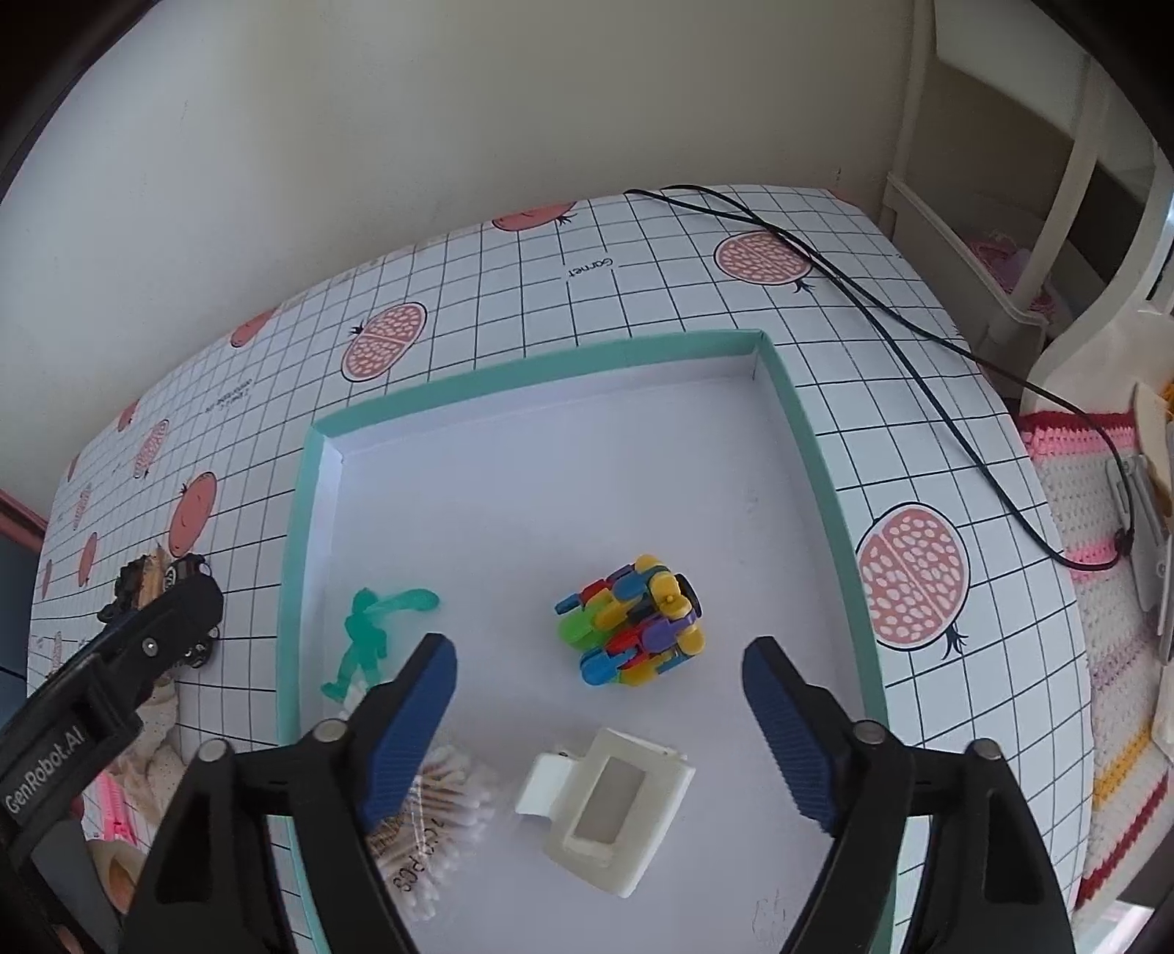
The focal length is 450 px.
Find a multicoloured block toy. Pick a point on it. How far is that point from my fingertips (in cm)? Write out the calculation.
Where the fingertips would meet: pixel (598, 641), depth ≈ 12.9 cm
Multicoloured block toy: pixel (633, 627), depth ≈ 13.6 cm
Ahead = object depth - fingertip depth = 13.6 - 12.9 = 0.7 cm
Right of the fingertips ≈ 1.1 cm
Down from the fingertips ≈ -0.2 cm
Total distance = √(ahead² + right² + down²) = √(0.7² + 1.1² + (-0.2)²) = 1.3 cm
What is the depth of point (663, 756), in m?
0.122
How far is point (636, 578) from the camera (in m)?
0.140
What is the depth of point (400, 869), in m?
0.113
